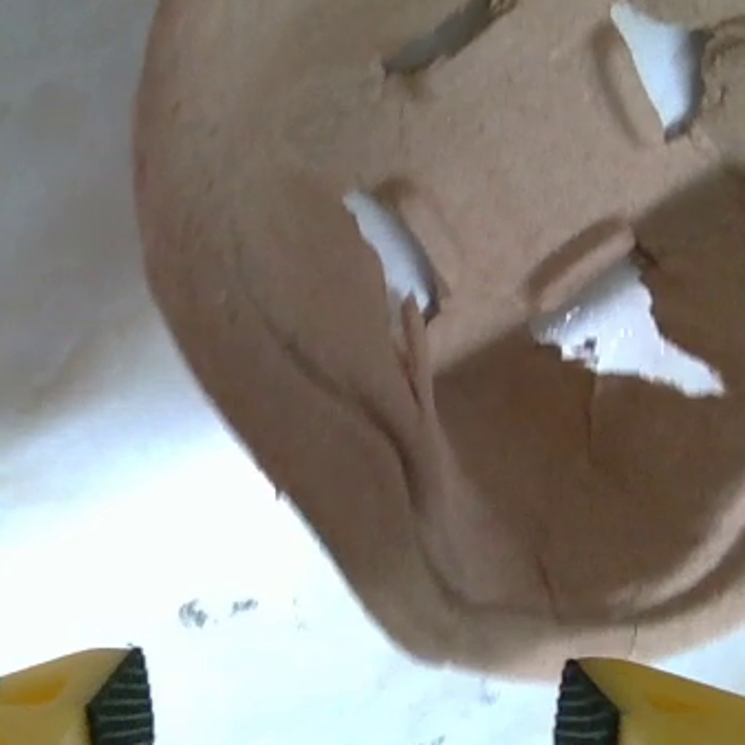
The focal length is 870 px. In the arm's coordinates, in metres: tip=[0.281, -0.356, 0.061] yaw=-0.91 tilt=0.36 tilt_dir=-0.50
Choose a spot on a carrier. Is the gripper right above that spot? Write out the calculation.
Carrier: pixel (607, 263)
Spot straight below the gripper: (259, 514)
Offset right in the image ≈ 0.057 m
Offset up in the image ≈ 0.037 m
Image right, in the arm's axes = (cos(yaw), sin(yaw)) = (cos(-0.91), sin(-0.91)) = (0.614, -0.790)
Image up, in the arm's axes = (-sin(yaw), cos(yaw)) = (0.790, 0.614)
Move = offset right · image right + offset up · image up = 0.057 · (0.614, -0.790) + 0.037 · (0.790, 0.614) = (0.064, -0.022) m
New position = tip + move = (0.281, -0.356) + (0.064, -0.022) = (0.345, -0.378) m
Distance to move = √(0.064² + (-0.022)²) = 0.068 m
Lined up (within 0.02 m)? 0.068 ≥ 0.02, so no
